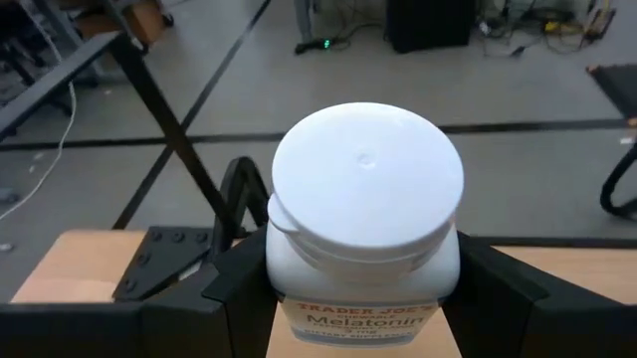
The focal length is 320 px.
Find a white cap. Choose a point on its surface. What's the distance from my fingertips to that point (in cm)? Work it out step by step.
Where the fingertips would meet: pixel (351, 238), depth ≈ 11.0 cm
White cap: pixel (368, 179), depth ≈ 6.5 cm
Ahead = object depth - fingertip depth = 6.5 - 11.0 = -4.5 cm
Right of the fingertips ≈ -0.1 cm
Down from the fingertips ≈ -2.0 cm
Distance = sqrt(ahead^2 + right^2 + down^2) = sqrt((-4.5)^2 + (-0.1)^2 + (-2.0)^2) = 4.9 cm
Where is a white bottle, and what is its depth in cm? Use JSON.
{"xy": [361, 253], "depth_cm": 6.0}
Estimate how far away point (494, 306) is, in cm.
6.8
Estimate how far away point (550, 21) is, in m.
1.92
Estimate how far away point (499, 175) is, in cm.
129.6
